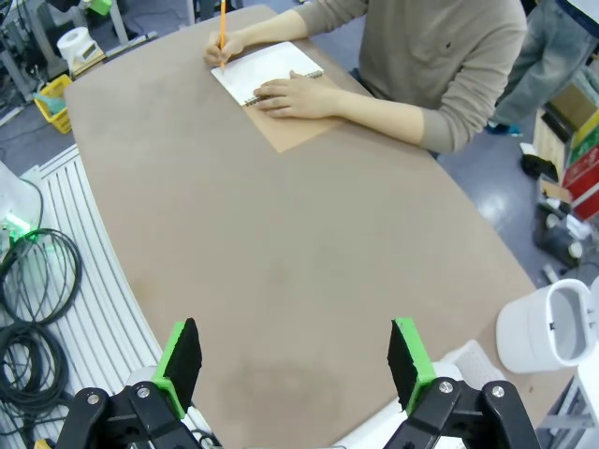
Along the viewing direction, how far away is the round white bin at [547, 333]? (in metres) 0.367 m
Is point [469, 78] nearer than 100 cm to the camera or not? yes
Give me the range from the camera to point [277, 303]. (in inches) 19.7 in
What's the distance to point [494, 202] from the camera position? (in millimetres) 1699 mm
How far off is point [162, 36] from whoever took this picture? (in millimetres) 1997 mm
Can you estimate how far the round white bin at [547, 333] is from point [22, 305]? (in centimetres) 99.5 cm
